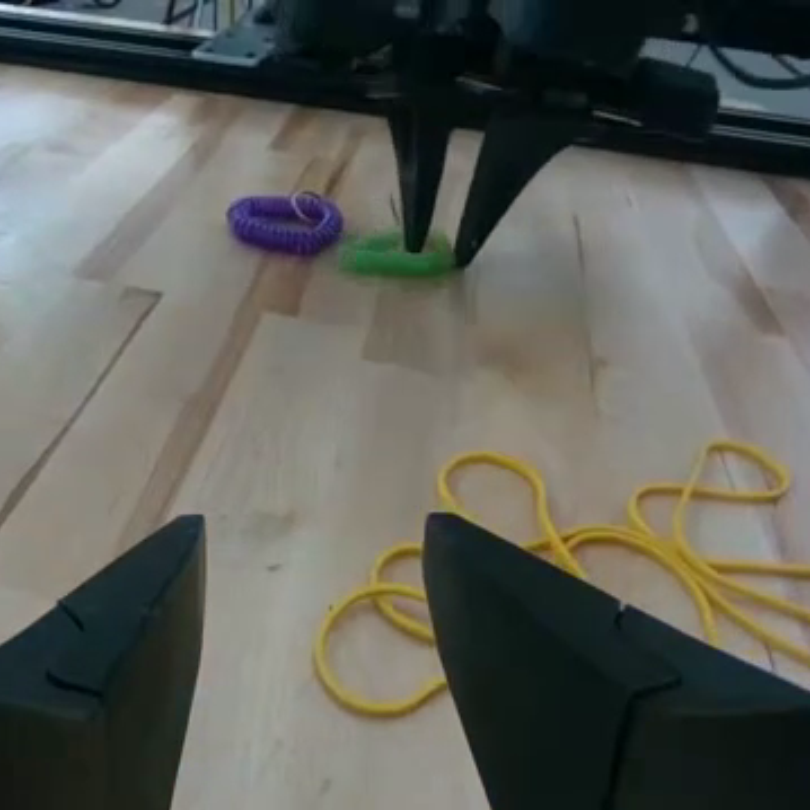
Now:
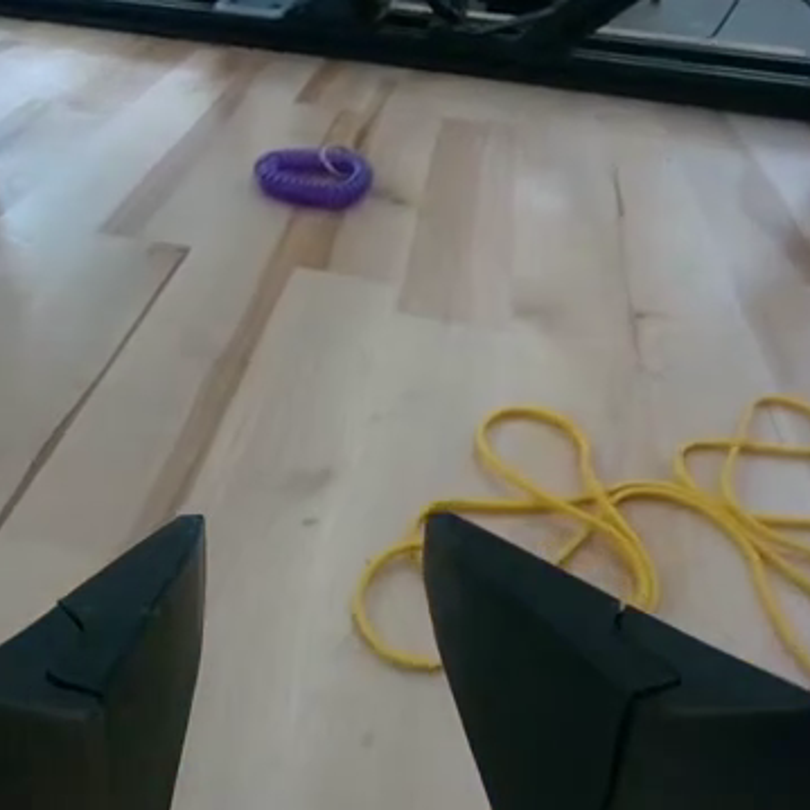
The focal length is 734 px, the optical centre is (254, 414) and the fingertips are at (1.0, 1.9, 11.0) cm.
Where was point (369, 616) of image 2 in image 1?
[329, 663]
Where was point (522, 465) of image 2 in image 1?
[481, 510]
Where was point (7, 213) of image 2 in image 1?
out of view
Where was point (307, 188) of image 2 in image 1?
[279, 234]
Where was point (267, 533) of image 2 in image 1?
[232, 578]
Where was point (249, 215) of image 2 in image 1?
[221, 260]
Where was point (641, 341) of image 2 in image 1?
[600, 389]
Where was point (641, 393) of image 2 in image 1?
[599, 439]
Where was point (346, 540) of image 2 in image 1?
[309, 585]
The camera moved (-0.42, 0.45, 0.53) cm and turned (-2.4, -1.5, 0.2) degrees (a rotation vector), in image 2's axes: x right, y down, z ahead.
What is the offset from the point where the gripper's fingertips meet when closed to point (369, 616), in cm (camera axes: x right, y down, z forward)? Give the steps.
Match in image 1: (329, 663)
Lens distortion: small
Corrected for the turn = (329, 663) rotated by (2.4, 1.5, -0.2) degrees = (348, 630)
Shift in x = 348 − 369 = -21 px
Pixels from centre = 348 − 254 = 94 px
Depth = (focal length × move right − pixels from centre × move ahead) ÷ shift = (734 × (-0.42) − 94 × 0.53) ÷ (-21) = (-308.28 − 49.82) ÷ (-21) = -358.1 ÷ (-21) = 17.1 cm
Right of the camera = (x − centre x) × depth ÷ focal length = (369 − 254) × 17.1 ÷ 734 = 2.7 cm
Down from the camera = (y − centre y) × depth ÷ focal length = (616 − 414) × 17.1 ÷ 734 = 4.7 cm
Offset = (right, down, depth) − fingertips = (2.7, 4.7, 17.1) − (1.0, 1.9, 11.0) = (1.7, 2.8, 6.1) cm
Between the fingers? no
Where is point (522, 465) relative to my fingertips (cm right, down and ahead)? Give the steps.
Match in image 1: (481, 510)
Lens distortion: small
Corrected for the turn = (481, 510) rotated by (2.4, 1.5, -0.2) degrees = (501, 479)
Shift in x = 501 − 522 = -21 px
Pixels from centre = 501 − 254 = 247 px
Depth = (focal length × move right − pixels from centre × move ahead) ÷ shift = (734 × (-0.42) − 247 × 0.53) ÷ (-21) = (-308.28 − 130.91) ÷ (-21) = -439.19 ÷ (-21) = 20.9 cm
Right of the camera = (x − centre x) × depth ÷ focal length = (522 − 254) × 20.9 ÷ 734 = 7.6 cm
Down from the camera = (y − centre y) × depth ÷ focal length = (465 − 414) × 20.9 ÷ 734 = 1.5 cm
Offset = (right, down, depth) − fingertips = (7.6, 1.5, 20.9) − (1.0, 1.9, 11.0) = (6.6, -0.4, 9.9) cm
Between the fingers? no
